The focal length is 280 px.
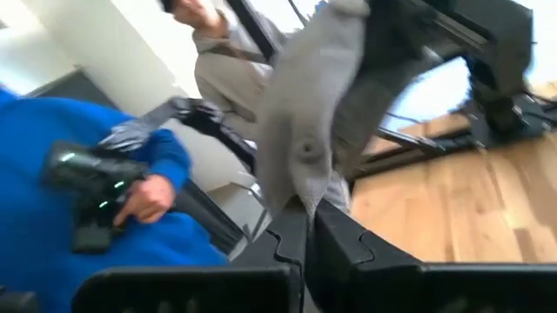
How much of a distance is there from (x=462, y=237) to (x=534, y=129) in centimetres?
27.6

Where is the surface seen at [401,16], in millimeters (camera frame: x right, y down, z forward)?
(69, -82, 162)

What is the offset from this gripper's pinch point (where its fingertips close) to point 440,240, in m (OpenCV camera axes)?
(0.279, 0.136, 0.407)

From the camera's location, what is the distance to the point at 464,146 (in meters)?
0.64

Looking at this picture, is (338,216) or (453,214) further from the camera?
(453,214)

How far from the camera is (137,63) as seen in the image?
265.1 centimetres

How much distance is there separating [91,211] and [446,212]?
0.68 m

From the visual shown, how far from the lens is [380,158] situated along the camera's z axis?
0.79m

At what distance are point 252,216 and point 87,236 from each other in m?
2.28

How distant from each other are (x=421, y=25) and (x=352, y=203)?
2.043ft

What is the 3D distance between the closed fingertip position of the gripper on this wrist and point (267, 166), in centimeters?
2.3

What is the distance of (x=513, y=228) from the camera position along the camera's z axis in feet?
1.49

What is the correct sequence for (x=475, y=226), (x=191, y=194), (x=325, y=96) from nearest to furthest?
(x=325, y=96) < (x=475, y=226) < (x=191, y=194)

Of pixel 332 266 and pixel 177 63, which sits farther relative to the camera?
pixel 177 63

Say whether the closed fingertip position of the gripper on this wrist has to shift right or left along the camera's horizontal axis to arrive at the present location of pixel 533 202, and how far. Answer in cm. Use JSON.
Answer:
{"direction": "right", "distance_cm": 41.0}

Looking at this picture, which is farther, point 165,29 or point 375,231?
point 165,29

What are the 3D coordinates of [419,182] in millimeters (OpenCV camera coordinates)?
(320, 59, 658)

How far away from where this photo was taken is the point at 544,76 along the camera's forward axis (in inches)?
25.36

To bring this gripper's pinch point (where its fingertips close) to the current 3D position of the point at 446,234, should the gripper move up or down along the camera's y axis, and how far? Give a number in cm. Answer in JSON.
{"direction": "down", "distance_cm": 12.5}

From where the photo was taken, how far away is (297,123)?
106 millimetres

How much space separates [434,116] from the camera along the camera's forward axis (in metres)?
0.81

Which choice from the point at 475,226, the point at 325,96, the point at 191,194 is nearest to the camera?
the point at 325,96

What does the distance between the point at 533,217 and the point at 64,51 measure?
352.0 centimetres

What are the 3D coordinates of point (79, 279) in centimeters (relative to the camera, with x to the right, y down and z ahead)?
(-38.9, 23.4, 53.0)

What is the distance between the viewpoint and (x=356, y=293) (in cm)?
5.6

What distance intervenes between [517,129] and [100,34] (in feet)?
10.20

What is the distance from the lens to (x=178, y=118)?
69.4 centimetres
